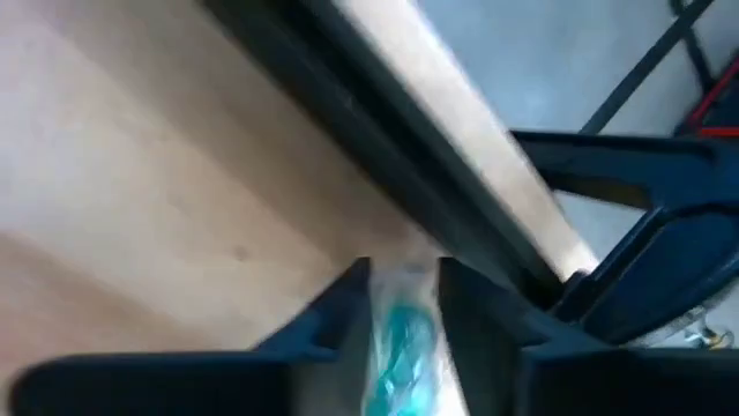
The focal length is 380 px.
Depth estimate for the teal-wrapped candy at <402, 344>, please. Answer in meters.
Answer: Seen from the camera, the teal-wrapped candy at <402, 344> lies at a depth of 0.119 meters.
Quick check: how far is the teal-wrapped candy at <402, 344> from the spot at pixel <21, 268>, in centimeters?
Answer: The teal-wrapped candy at <402, 344> and the spot at pixel <21, 268> sit about 10.0 centimeters from each other.
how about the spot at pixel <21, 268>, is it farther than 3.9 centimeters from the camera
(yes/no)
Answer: Yes
